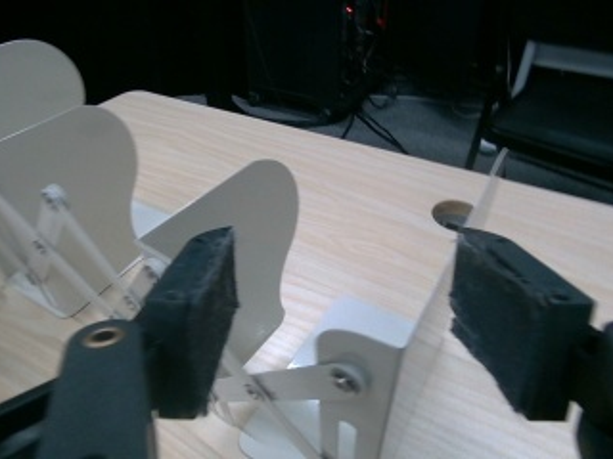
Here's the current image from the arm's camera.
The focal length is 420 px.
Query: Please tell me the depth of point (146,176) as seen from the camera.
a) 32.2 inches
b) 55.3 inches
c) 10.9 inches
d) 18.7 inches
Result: d) 18.7 inches
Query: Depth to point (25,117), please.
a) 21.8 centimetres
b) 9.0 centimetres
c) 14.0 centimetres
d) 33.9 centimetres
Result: d) 33.9 centimetres
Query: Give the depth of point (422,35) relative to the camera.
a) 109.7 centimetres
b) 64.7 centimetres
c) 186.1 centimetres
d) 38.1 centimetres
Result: c) 186.1 centimetres
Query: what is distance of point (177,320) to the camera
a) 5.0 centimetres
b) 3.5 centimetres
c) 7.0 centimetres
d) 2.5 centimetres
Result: c) 7.0 centimetres
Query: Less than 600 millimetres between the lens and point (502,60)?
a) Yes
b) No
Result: b) No
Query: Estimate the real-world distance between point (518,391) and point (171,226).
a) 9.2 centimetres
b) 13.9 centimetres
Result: b) 13.9 centimetres
